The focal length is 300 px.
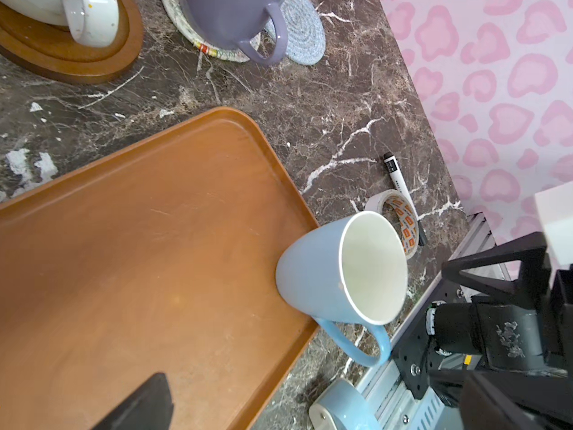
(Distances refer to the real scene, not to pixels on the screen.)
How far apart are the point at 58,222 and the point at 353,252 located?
0.745 ft

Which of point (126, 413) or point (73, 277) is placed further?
point (73, 277)

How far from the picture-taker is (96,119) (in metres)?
0.25

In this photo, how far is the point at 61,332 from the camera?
0.21 metres

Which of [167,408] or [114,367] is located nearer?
[167,408]

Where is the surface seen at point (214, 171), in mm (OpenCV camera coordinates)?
(-65, -38, 291)

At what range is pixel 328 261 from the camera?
224 mm

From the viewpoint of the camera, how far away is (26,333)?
0.20 metres

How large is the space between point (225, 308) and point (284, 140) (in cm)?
18.4

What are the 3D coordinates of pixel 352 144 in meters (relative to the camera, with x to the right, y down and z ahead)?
(0.093, -0.091, 0.419)

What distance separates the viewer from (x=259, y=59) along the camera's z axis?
309mm

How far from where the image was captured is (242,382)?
26.3cm

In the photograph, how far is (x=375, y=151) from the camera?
1.466 feet

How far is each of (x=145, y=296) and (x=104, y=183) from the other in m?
0.09

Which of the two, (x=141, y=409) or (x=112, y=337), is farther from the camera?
(x=112, y=337)

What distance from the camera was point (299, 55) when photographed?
387 millimetres

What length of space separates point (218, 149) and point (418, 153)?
0.37 meters

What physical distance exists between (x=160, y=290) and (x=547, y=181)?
65.9cm

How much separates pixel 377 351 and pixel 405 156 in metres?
0.29

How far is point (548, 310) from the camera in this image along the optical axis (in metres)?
0.22

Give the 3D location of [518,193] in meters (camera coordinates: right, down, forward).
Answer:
(0.465, -0.040, 0.568)

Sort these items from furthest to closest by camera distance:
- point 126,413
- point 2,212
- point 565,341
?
1. point 2,212
2. point 565,341
3. point 126,413

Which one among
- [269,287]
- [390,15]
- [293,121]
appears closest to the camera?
[269,287]
